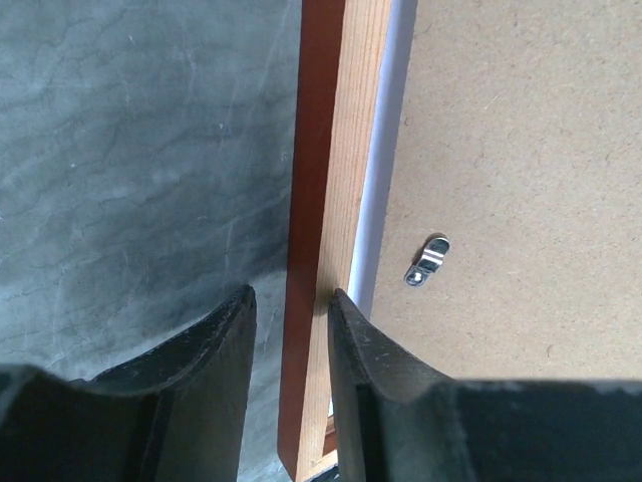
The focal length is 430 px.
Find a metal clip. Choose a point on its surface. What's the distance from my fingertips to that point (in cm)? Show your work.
Where the fingertips would meet: pixel (290, 294), depth ≈ 14.9 cm
Metal clip: pixel (435, 250), depth ≈ 18.8 cm
Forward = object depth - fingertip depth = 18.8 - 14.9 = 3.9 cm
Right of the fingertips ≈ 6.1 cm
Down from the fingertips ≈ -1.5 cm
Total distance = √(forward² + right² + down²) = √(3.9² + 6.1² + (-1.5)²) = 7.4 cm
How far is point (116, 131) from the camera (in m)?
0.10
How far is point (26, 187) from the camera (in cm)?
10.0
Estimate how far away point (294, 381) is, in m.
0.18
